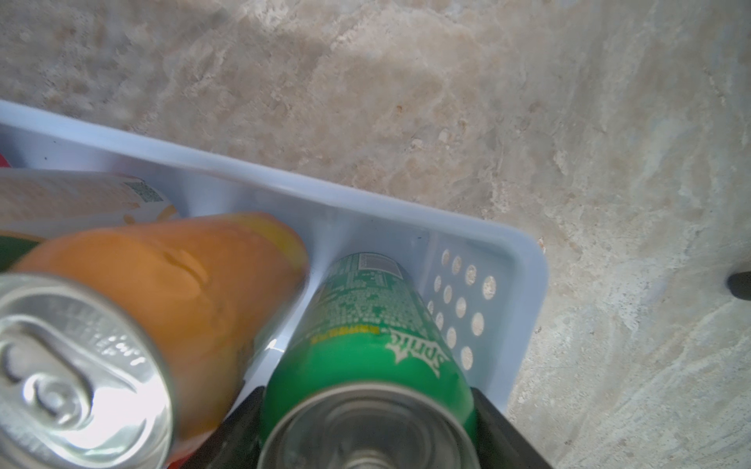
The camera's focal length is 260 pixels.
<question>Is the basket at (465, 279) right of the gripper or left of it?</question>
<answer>right</answer>
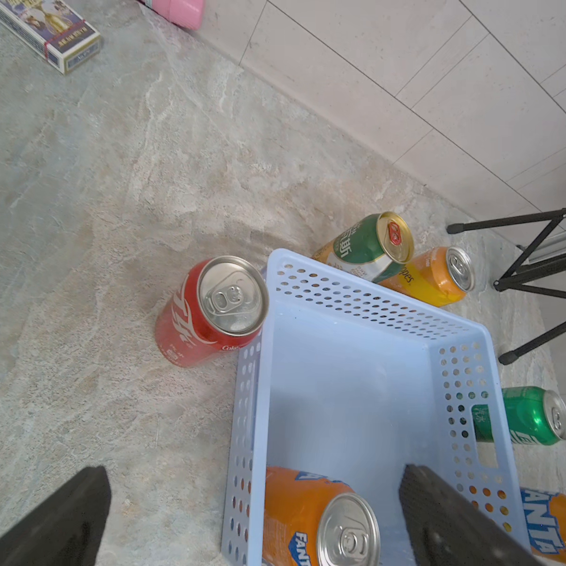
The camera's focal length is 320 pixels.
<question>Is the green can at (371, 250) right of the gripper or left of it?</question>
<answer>right</answer>
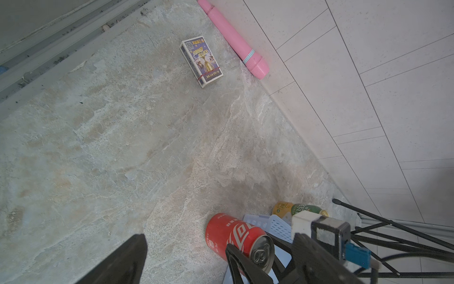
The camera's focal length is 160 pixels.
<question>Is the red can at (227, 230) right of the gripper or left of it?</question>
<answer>right</answer>
